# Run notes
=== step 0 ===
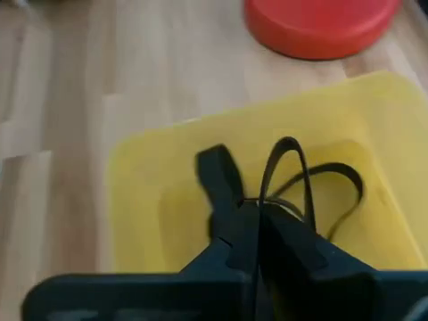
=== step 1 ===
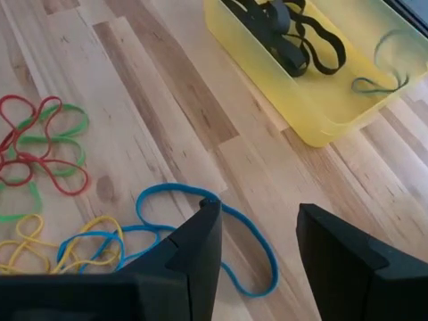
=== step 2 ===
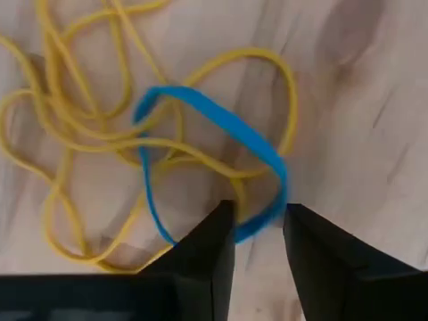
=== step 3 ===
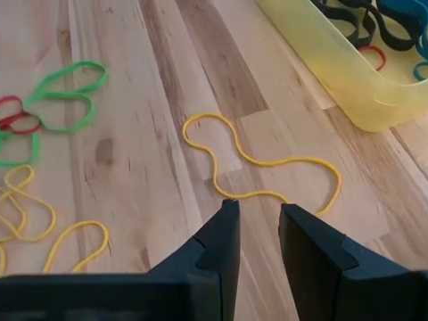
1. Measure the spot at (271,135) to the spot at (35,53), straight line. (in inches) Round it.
about 11 in
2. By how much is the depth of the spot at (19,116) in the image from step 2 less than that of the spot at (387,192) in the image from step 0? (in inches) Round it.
3 in
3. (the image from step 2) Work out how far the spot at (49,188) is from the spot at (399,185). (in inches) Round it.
about 5 in
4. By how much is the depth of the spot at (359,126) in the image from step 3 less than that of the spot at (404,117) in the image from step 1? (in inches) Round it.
4 in
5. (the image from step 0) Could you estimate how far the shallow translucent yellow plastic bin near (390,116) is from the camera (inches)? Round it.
about 8 in
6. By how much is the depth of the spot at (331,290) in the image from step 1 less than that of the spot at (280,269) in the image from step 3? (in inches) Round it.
5 in
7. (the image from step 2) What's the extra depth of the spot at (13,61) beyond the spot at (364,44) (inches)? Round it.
about 1 in
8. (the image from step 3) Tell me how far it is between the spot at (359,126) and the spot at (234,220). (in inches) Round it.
about 8 in
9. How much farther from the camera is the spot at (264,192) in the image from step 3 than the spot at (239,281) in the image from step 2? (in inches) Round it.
4 in
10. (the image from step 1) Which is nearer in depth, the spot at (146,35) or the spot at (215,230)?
the spot at (215,230)
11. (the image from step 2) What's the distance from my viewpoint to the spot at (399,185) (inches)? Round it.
about 4 in
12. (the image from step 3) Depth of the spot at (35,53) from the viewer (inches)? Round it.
about 13 in
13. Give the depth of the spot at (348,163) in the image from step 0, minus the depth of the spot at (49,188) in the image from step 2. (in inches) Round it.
3 in
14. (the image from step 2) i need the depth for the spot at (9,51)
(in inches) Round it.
about 4 in
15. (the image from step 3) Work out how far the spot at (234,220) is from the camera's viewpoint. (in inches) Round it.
about 3 in
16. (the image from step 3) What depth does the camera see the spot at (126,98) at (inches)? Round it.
about 11 in
